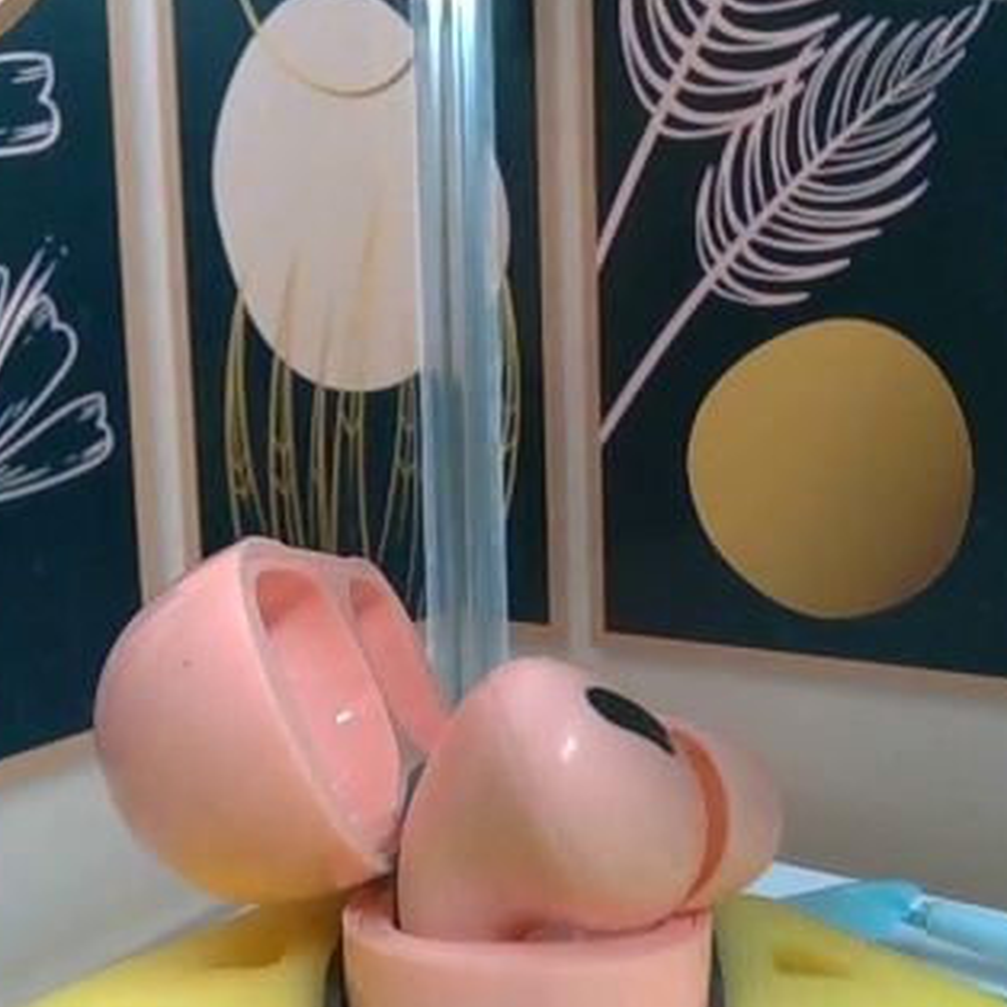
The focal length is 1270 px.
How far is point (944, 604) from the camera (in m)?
0.73
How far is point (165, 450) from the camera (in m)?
0.68
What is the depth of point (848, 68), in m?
0.72
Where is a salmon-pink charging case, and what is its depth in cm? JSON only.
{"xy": [270, 703], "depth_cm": 6.6}
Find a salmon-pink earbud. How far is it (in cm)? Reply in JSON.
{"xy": [556, 822], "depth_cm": 6.4}
